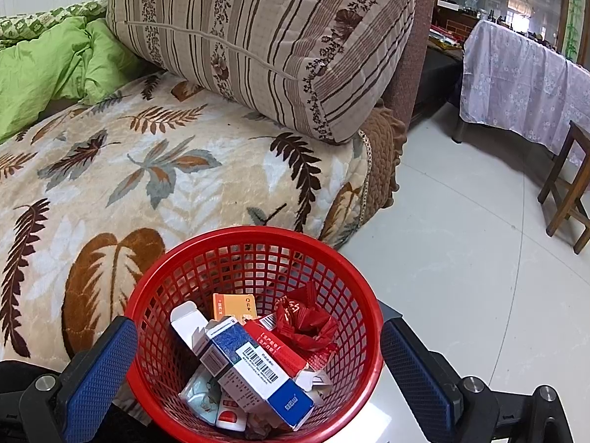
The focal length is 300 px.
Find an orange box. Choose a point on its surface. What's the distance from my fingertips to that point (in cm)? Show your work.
Where the fingertips would meet: pixel (262, 314), depth ≈ 12.9 cm
Orange box: pixel (235, 305), depth ≈ 31.1 cm
Ahead = object depth − fingertip depth = 31.1 − 12.9 = 18.2 cm
Right of the fingertips ≈ -2.6 cm
Down from the fingertips ≈ 4.2 cm
Distance = √(ahead² + right² + down²) = √(18.2² + (-2.6)² + 4.2²) = 18.9 cm
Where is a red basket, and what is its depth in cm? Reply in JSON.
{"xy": [255, 246], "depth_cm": 30.0}
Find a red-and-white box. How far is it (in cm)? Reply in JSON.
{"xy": [275, 347], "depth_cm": 25.3}
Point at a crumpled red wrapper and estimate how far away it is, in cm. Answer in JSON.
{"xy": [305, 320], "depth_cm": 28.0}
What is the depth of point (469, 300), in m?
0.729
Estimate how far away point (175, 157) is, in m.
0.408
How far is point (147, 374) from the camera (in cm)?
20.7
